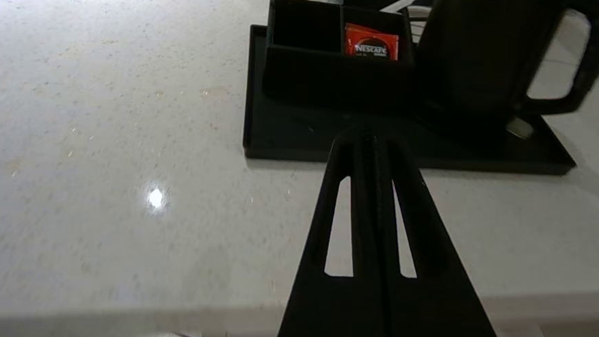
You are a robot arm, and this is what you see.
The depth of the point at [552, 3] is 36.7 centimetres.
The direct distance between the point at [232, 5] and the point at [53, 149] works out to 34.1 centimetres.
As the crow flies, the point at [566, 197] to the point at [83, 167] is 46.1 centimetres.
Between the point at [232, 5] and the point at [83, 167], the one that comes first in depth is the point at [83, 167].
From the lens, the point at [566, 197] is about 43.3 centimetres away.
